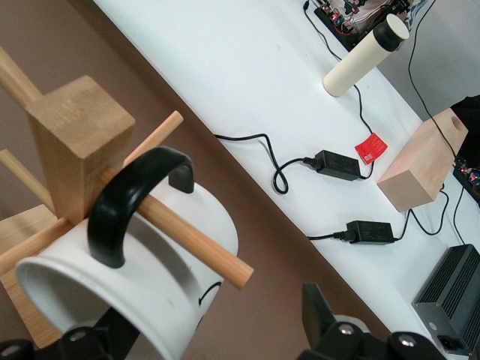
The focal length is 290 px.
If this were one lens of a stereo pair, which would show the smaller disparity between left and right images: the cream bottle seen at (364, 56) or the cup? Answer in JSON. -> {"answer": "the cream bottle"}
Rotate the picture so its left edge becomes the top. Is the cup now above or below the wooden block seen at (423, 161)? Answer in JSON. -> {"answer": "above"}
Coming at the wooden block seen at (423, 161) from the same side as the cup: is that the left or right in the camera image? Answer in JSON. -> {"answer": "left"}
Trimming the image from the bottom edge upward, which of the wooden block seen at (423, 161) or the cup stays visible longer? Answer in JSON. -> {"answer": "the wooden block"}
